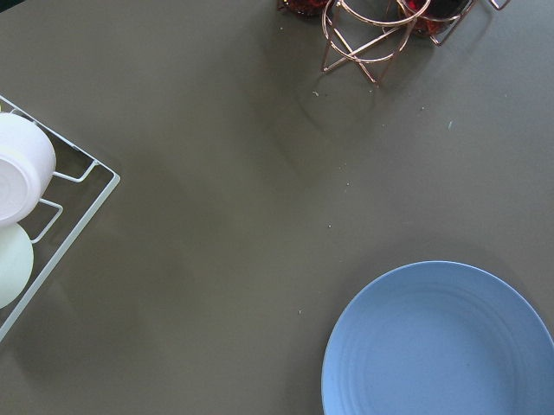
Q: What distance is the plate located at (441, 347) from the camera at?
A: Roughly 0.395 m from the viewpoint.
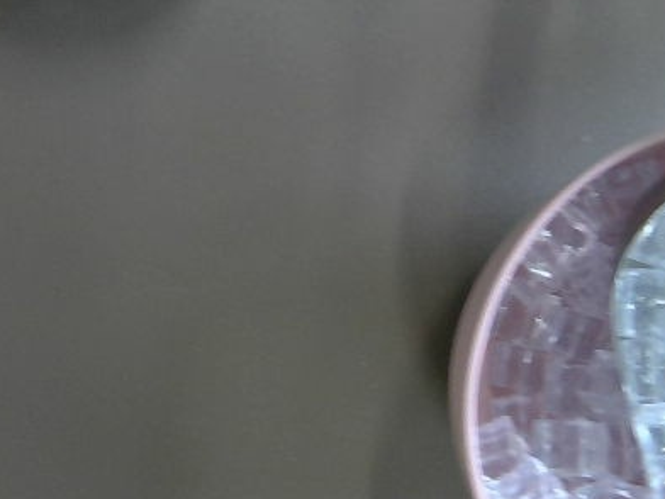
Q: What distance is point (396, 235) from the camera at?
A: Roughly 0.363 m from the viewpoint.
